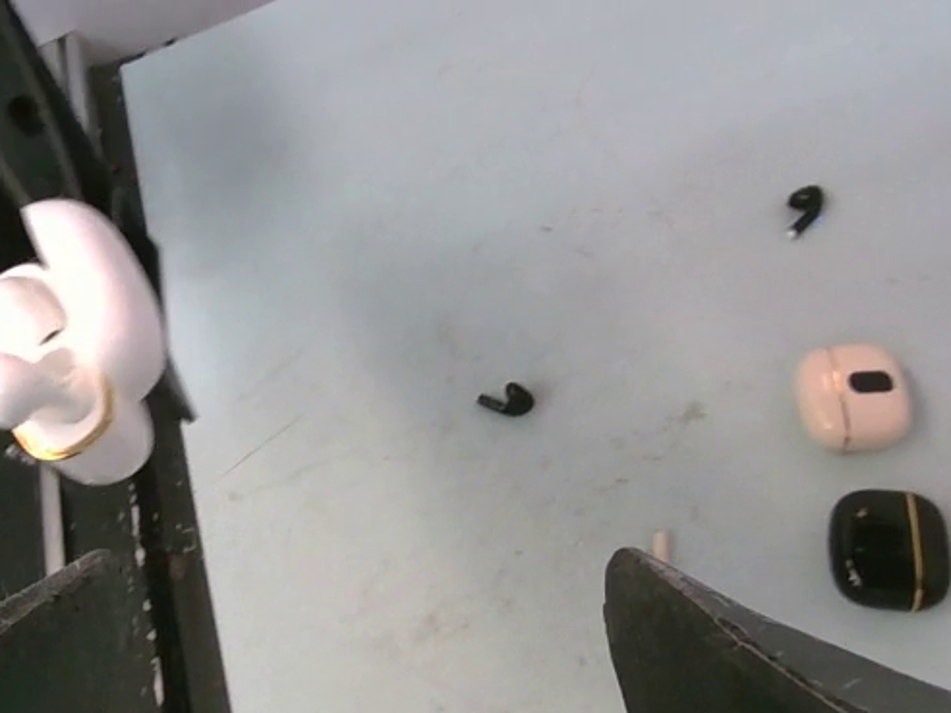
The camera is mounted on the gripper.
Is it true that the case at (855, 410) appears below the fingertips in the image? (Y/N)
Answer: N.
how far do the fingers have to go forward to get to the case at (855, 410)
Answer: Roughly 6.9 inches.
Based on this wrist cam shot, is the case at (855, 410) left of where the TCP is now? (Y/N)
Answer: N.
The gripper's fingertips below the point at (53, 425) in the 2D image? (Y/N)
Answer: Y.
